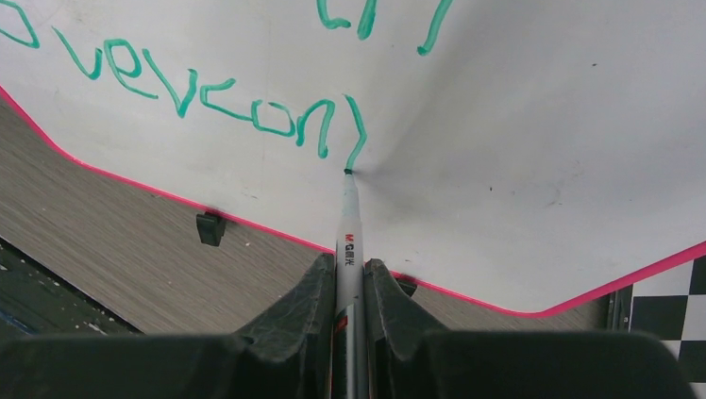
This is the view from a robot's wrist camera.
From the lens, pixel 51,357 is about 1.3 in away.
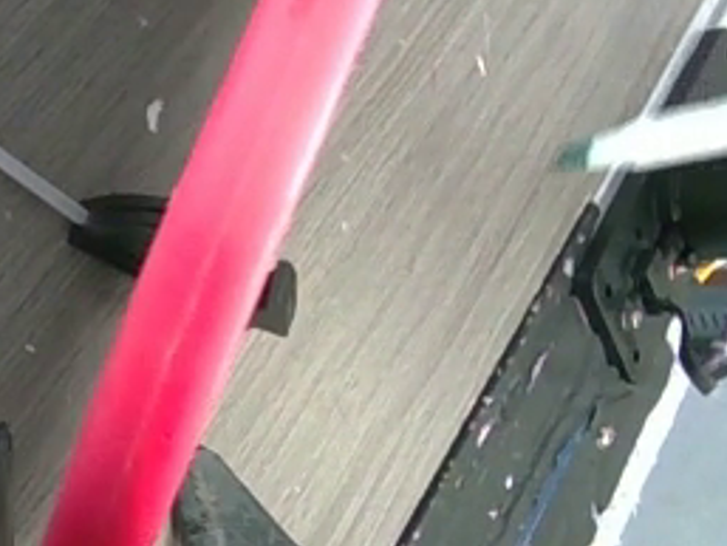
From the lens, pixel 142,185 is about 14.1 in away.
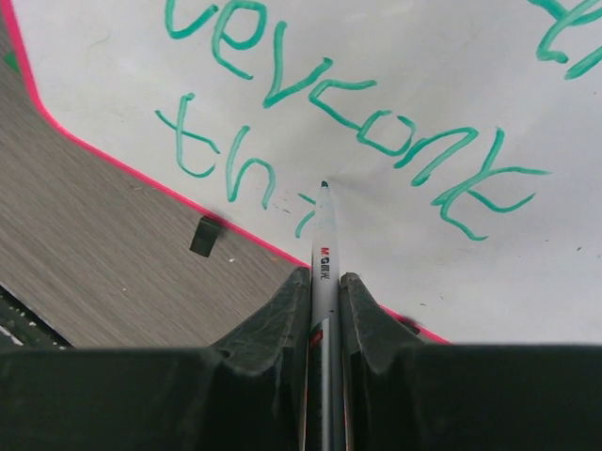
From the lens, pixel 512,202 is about 6.2 in away.
